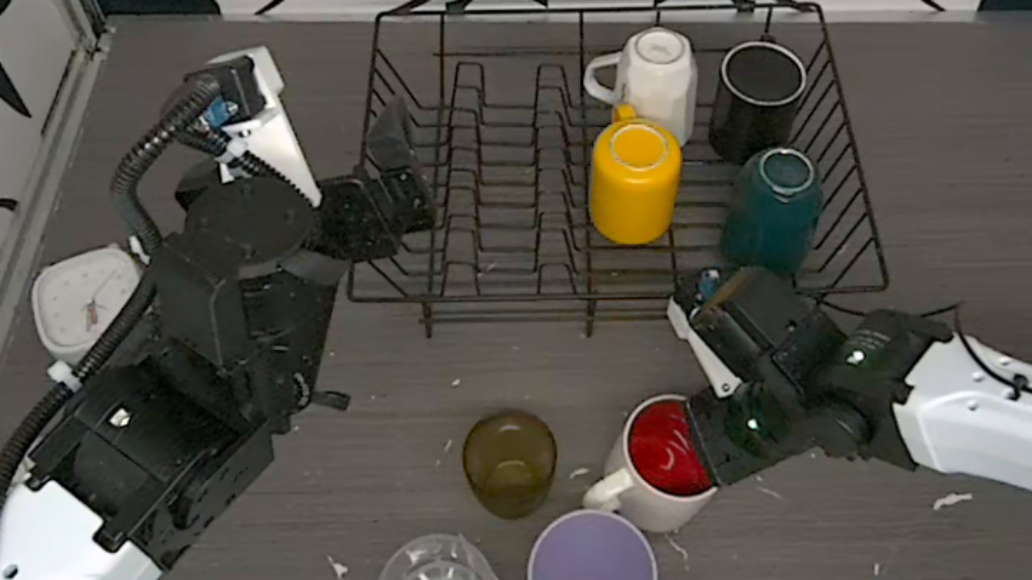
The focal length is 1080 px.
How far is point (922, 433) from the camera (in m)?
0.584
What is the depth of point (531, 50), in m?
1.148
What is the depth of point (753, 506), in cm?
89.0
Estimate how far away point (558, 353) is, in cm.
97.3
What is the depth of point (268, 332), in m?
0.506
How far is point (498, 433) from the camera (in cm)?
83.9
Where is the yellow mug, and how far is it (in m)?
(636, 160), 0.958 m
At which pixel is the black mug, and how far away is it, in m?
(762, 85), 1.018 m
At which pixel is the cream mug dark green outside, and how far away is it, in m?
(778, 189), 0.921 m
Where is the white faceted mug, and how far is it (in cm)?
(656, 67), 101.2 cm
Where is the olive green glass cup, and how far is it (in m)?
(509, 460), 0.895 m
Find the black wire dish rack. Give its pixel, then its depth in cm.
(625, 152), 96.0 cm
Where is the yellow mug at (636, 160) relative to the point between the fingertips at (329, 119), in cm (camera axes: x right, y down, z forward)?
21.6, 3.4, 26.4
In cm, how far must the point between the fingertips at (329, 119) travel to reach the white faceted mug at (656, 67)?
40.2
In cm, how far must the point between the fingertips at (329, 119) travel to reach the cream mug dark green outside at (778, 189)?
40.8
